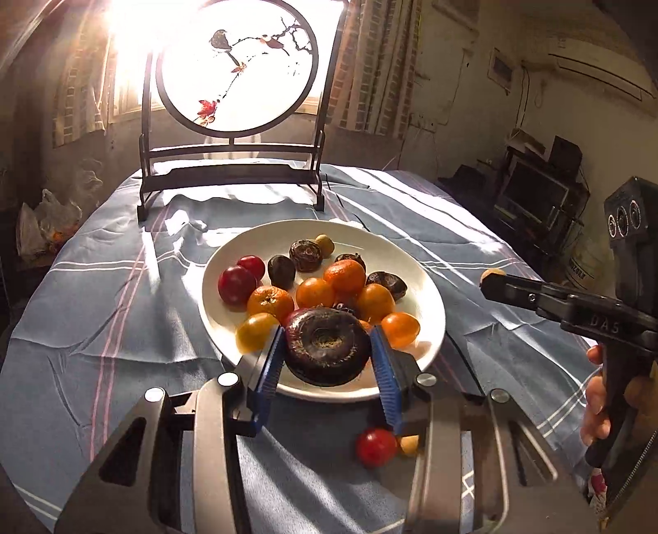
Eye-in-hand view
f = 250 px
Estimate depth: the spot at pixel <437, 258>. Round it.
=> About 0.41 m.
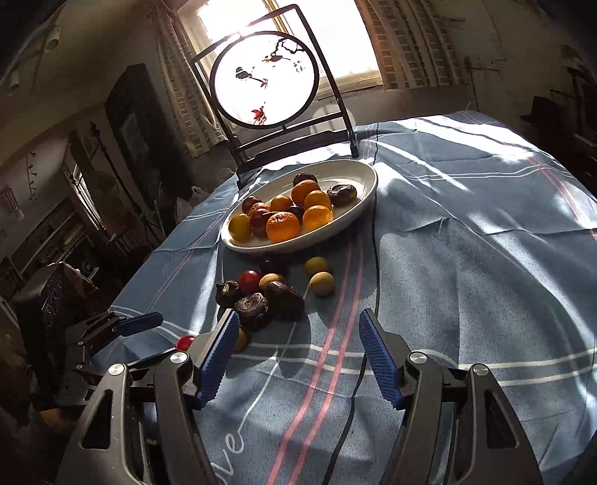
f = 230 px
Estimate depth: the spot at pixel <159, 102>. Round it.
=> About 1.27 m.
